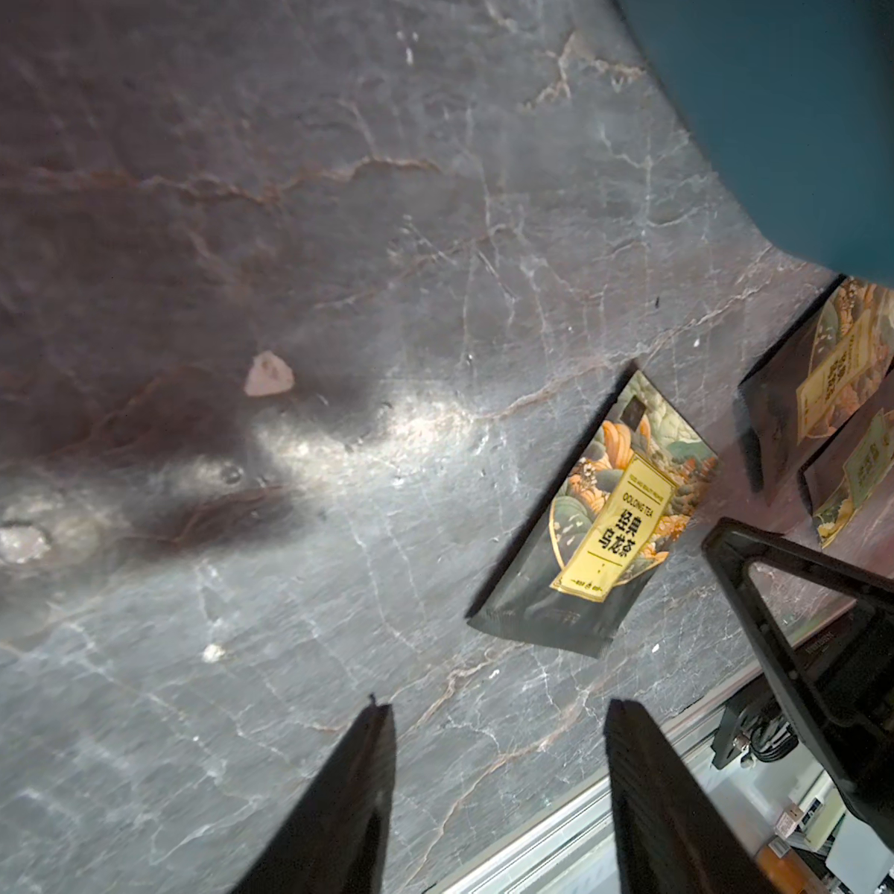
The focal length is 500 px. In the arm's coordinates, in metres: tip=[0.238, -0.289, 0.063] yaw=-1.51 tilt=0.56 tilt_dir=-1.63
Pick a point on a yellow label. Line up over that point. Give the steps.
Yellow label: at (623, 526)
Spot straight below the gripper: (399, 559)
Offset right in the image ≈ 0.079 m
Offset up in the image ≈ -0.020 m (measured parallel to the ground, though from here the point appears above the landing spot)
Image right, in the arm's axes = (cos(yaw), sin(yaw)) = (cos(-1.51), sin(-1.51)) = (0.061, -0.998)
Image up, in the arm's axes = (-sin(yaw), cos(yaw)) = (0.998, 0.061)
Move = offset right * image right + offset up * image up = 0.079 * (0.061, -0.998) + (-0.020) * (0.998, 0.061) = (-0.015, -0.080) m
Goal = tip + move = (0.238, -0.289) + (-0.015, -0.080) = (0.223, -0.369) m
Length of the move = sqrt((-0.015)^2 + (-0.080)^2) = 0.081 m
Lined up before moving (within 0.02 m)? 0.081 >= 0.02, so no
